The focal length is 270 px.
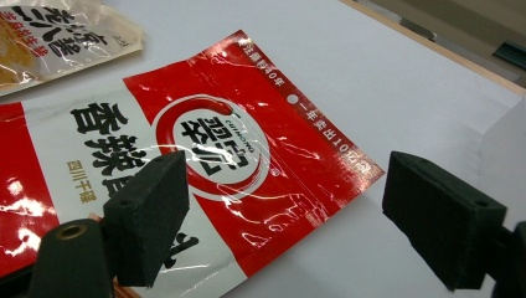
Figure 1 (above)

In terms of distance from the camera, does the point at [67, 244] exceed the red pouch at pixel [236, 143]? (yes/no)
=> No
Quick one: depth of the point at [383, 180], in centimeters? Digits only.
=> 18.7
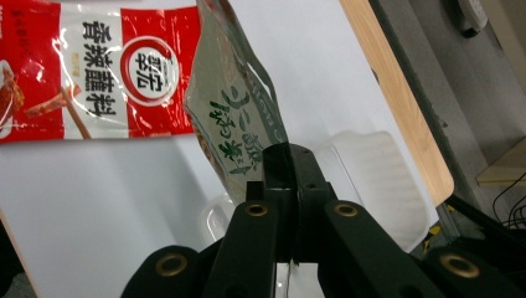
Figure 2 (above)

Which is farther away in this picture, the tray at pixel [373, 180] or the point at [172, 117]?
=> tray at pixel [373, 180]
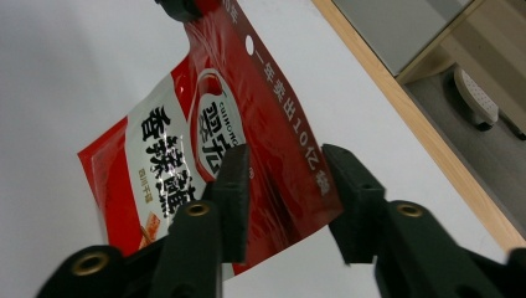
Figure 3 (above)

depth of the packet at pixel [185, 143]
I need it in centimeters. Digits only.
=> 18.3
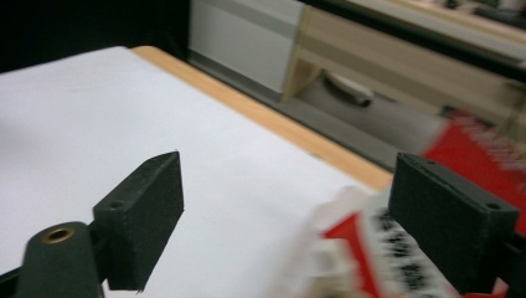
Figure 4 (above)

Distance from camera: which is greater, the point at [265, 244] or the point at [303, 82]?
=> point at [303, 82]
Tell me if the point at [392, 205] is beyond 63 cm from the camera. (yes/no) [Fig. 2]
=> No
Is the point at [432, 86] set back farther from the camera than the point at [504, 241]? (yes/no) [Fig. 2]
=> Yes
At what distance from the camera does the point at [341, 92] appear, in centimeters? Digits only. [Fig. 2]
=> 40.4
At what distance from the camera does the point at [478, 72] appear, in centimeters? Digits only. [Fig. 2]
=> 151.3
